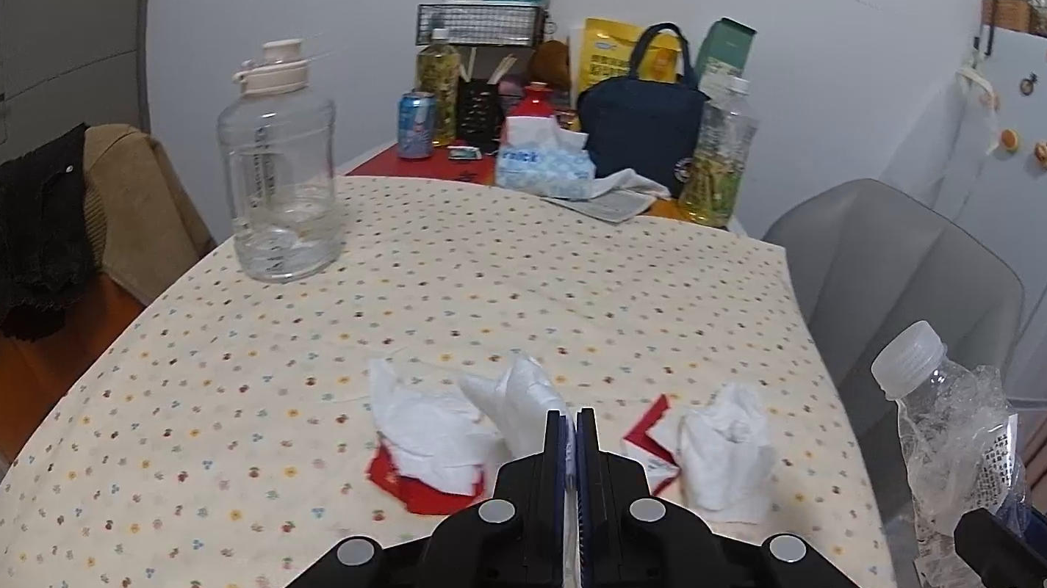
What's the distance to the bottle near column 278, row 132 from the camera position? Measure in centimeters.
Close to 31.1 cm.

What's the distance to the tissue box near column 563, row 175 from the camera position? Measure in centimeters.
Close to 61.2 cm.

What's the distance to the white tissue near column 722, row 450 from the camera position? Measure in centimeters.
Close to 28.0 cm.

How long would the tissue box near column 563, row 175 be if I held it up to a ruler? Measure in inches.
Around 5.4 in, longest side.

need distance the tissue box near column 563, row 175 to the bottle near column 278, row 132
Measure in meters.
Around 0.390 m.

